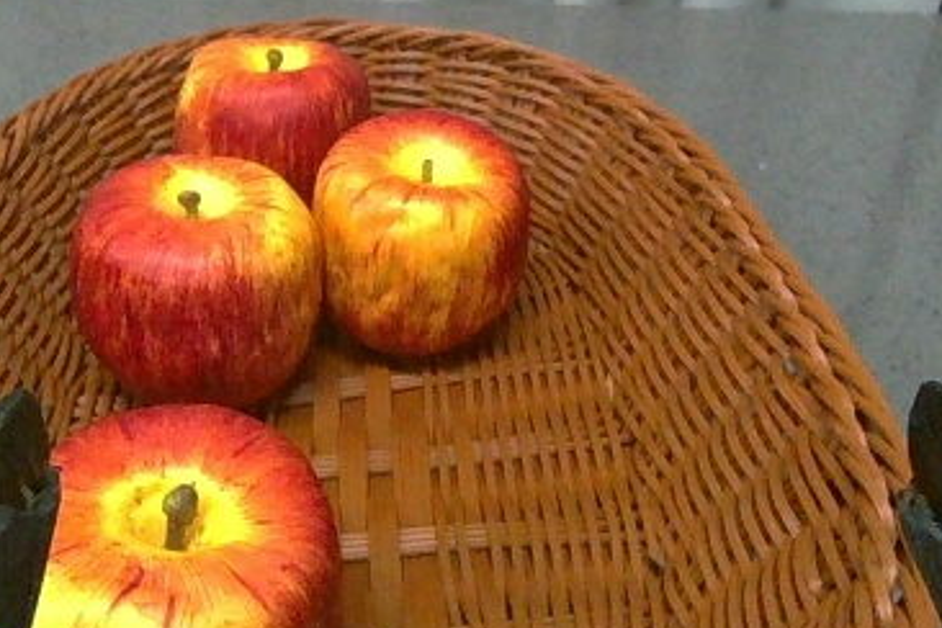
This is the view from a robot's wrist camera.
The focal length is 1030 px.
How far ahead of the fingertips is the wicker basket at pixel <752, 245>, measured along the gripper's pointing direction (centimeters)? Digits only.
15.6

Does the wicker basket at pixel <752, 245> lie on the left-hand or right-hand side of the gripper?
right

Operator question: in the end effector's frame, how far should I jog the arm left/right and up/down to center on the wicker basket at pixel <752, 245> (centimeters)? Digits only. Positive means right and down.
[9.6, 8.4]

